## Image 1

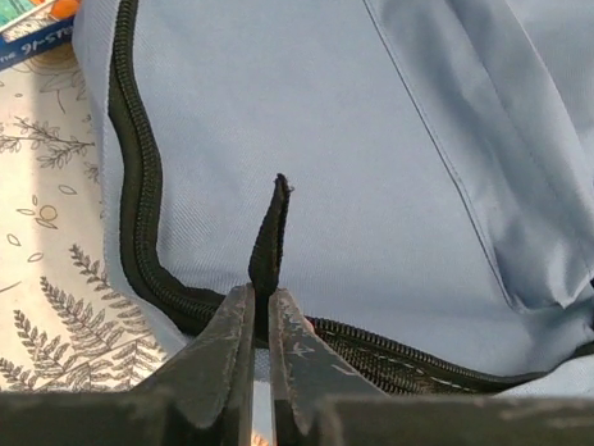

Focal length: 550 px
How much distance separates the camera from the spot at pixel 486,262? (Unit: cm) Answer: Around 29.2 centimetres.
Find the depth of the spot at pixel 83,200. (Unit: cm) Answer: 25.7 centimetres from the camera.
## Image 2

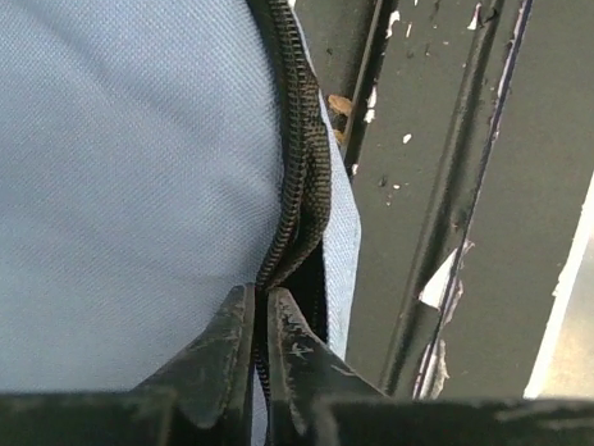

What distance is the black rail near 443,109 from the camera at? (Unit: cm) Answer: 24.7 centimetres or so.
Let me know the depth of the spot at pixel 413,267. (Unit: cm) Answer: Roughly 25.6 centimetres from the viewpoint.
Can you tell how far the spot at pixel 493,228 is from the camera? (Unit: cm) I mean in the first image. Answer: Maybe 29.4 centimetres.
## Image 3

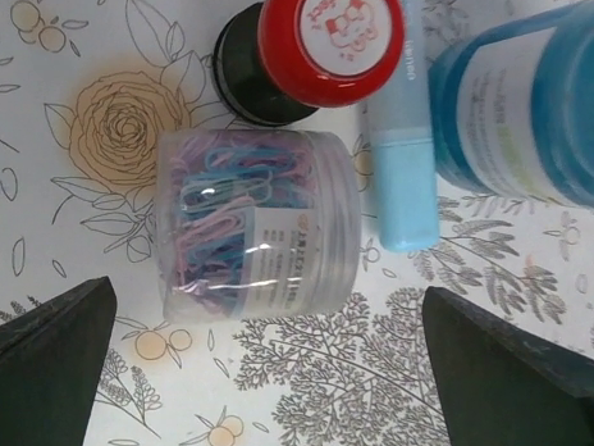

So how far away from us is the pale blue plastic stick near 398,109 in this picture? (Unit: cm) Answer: I'd estimate 20.0 centimetres.
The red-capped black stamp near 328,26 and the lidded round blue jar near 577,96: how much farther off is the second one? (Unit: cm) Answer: Around 2.9 centimetres deeper.
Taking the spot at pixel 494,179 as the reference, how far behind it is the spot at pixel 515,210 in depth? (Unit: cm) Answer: Close to 4.9 centimetres.
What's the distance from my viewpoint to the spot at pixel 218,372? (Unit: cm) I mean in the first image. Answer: Maybe 8.6 centimetres.
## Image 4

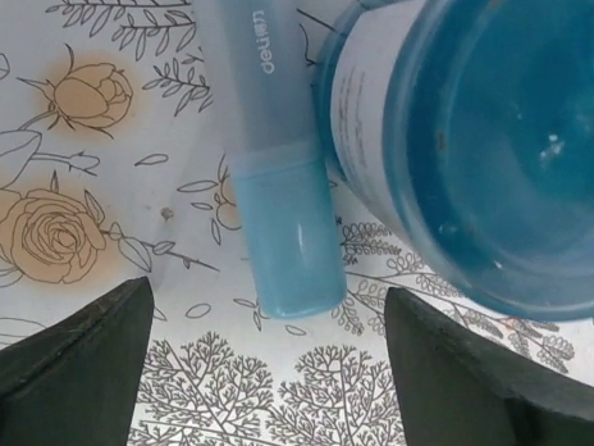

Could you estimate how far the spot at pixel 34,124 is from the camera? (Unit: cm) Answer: Somewhere near 13.6 centimetres.
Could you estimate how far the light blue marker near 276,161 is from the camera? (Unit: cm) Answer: Around 13.1 centimetres.
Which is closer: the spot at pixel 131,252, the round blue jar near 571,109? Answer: The round blue jar near 571,109, I think.
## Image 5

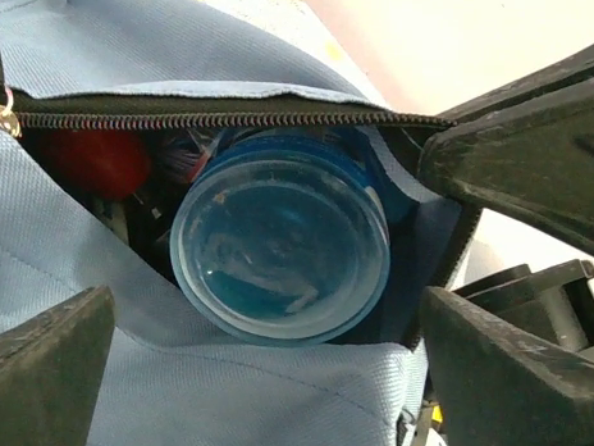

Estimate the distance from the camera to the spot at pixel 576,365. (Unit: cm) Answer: It's about 9.3 centimetres away.
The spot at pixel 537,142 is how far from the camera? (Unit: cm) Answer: 12.7 centimetres.
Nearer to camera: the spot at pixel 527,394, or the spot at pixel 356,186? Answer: The spot at pixel 527,394 is in front.
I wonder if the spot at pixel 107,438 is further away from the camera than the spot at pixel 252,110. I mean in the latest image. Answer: Yes.
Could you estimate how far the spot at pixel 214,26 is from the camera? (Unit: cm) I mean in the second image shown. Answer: Approximately 13.0 centimetres.
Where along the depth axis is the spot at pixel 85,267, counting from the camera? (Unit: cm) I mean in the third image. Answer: The spot at pixel 85,267 sits about 18.9 centimetres away.
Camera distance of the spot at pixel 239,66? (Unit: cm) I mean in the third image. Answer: I'd say 17.1 centimetres.
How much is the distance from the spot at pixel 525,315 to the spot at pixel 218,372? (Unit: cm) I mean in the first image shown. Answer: Roughly 23.7 centimetres in a straight line.
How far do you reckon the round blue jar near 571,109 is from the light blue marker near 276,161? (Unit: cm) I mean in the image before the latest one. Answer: Looks like 6.7 centimetres.
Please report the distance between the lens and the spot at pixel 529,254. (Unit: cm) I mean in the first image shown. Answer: Its depth is about 28.3 centimetres.
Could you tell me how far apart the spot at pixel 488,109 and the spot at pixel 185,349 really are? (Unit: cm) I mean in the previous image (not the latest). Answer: It's about 11.3 centimetres.
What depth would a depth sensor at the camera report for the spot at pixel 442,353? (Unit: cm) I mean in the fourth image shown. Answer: 9.9 centimetres from the camera.
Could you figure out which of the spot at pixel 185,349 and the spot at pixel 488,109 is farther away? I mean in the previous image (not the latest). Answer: The spot at pixel 185,349 is more distant.
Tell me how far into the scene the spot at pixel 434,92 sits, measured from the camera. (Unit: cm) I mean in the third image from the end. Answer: Around 20.7 centimetres.
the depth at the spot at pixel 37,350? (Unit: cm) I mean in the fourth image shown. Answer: Depth: 9.4 centimetres.
